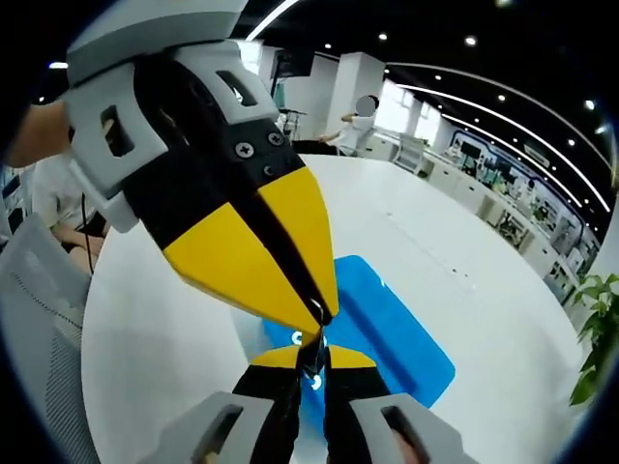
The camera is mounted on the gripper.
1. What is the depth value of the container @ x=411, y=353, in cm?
16.2 centimetres
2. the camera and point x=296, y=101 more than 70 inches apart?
yes
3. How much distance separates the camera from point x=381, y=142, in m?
2.588 metres
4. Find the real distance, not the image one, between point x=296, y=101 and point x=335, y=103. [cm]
78.3 centimetres
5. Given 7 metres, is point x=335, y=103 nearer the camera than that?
yes
